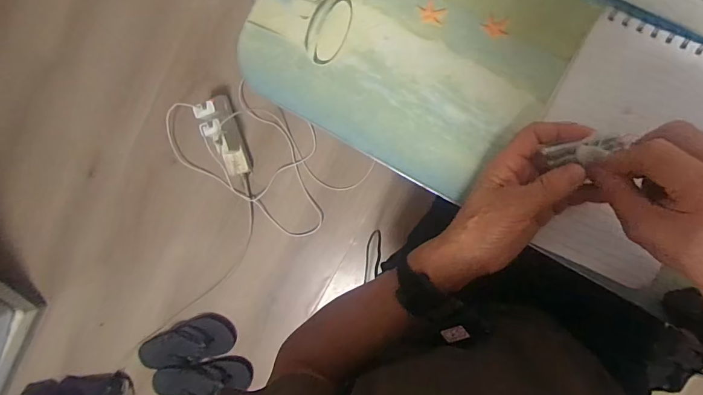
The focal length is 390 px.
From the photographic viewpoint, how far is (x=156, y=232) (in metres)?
0.972

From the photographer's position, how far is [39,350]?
110.0 centimetres

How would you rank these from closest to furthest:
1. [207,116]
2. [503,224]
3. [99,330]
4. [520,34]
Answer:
[503,224] < [520,34] < [207,116] < [99,330]

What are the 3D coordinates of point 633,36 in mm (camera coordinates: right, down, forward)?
(240, -137, 330)

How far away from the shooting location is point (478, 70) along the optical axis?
360 mm

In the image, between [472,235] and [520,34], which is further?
[520,34]

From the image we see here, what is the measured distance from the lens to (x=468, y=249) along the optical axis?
0.324 metres

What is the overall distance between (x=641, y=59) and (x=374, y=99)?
0.756 ft

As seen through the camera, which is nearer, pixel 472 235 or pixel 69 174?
pixel 472 235

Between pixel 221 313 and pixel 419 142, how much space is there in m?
0.792

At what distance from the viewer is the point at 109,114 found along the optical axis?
0.953 metres

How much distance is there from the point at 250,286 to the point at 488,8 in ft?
2.665

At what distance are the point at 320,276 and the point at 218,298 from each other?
27.1cm

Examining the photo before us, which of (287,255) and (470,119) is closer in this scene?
(470,119)

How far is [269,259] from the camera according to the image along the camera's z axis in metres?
0.948

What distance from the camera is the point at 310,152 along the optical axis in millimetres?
902

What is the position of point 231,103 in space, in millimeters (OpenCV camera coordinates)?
(-278, -218, 901)

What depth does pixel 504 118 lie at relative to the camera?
36.1cm

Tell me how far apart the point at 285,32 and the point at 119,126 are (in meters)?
0.760

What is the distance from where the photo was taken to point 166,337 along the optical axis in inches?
38.94

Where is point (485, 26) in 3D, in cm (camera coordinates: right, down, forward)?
(12.1, -15.4, 35.1)

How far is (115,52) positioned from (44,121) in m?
0.254

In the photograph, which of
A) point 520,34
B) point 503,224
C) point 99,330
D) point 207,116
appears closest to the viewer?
point 503,224
